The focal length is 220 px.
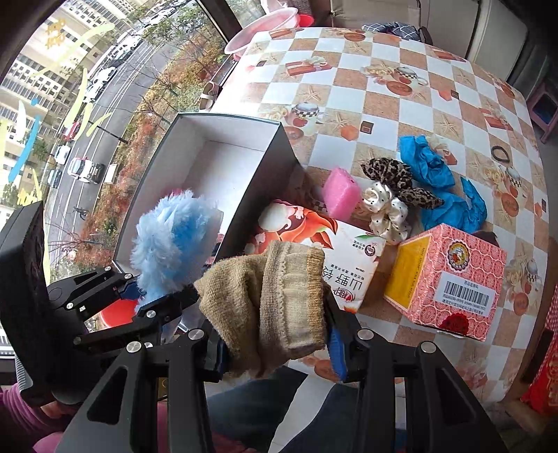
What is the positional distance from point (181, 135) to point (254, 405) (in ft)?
1.646

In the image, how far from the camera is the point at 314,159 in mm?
318

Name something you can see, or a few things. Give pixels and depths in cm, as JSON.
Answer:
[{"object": "checkered table", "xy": [383, 87], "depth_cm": 29.8}, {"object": "red-patterned carton", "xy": [450, 278], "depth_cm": 11.6}, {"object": "leopard scrunchie", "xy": [394, 177], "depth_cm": 23.5}, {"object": "pink sponge", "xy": [341, 192], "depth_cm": 23.1}, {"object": "white dotted scrunchie", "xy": [387, 212], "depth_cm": 24.6}, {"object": "orange-white pack", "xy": [347, 251], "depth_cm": 22.3}]

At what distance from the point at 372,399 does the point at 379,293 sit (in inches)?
9.64

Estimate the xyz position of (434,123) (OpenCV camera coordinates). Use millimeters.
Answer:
(266, -200, 265)

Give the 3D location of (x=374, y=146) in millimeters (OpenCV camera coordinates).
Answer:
(146, -144, 293)

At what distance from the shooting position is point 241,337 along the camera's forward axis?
82 millimetres

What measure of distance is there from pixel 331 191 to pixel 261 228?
0.097m

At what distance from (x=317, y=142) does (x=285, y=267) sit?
285mm

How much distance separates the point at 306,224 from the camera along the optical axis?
0.787 ft

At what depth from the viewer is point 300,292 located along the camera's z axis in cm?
9.2

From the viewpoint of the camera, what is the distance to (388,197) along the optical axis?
23.4 centimetres

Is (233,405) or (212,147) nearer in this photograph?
(233,405)

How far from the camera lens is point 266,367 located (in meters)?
0.091

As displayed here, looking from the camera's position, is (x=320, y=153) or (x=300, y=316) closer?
(x=300, y=316)

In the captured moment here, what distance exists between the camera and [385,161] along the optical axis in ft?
0.767

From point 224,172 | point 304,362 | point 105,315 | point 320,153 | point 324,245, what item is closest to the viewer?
point 324,245

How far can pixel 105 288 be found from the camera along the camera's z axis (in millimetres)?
127
